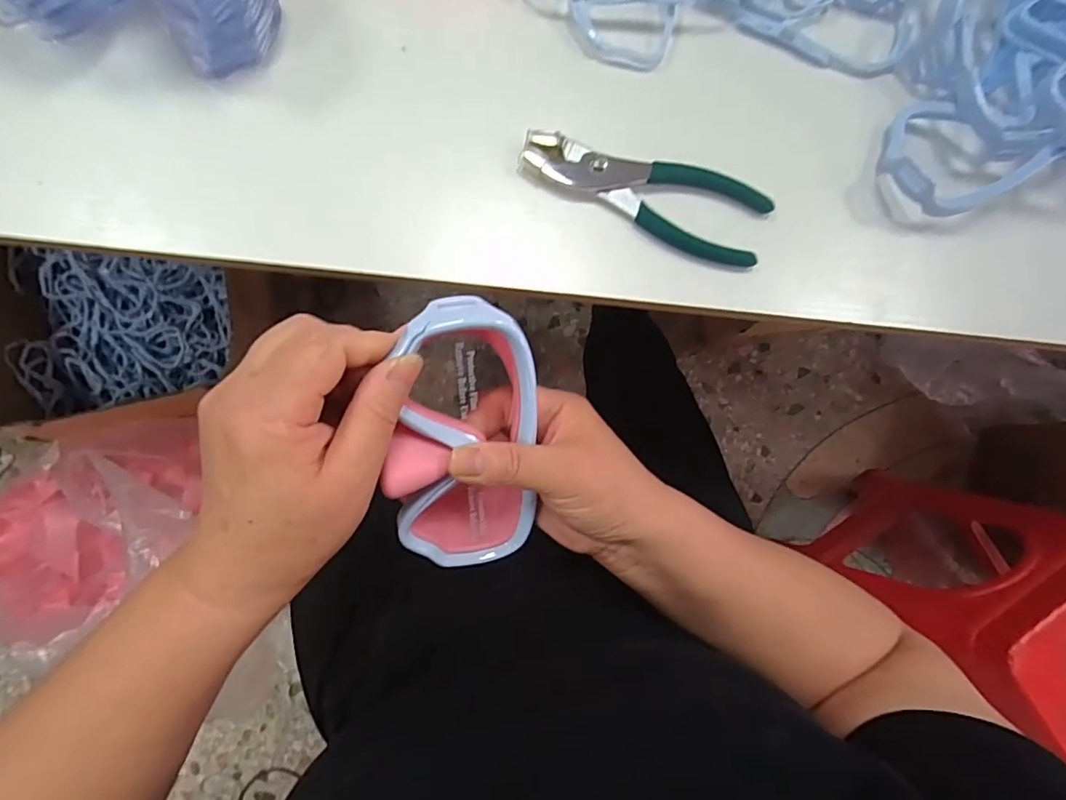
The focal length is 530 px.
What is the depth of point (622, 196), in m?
0.311
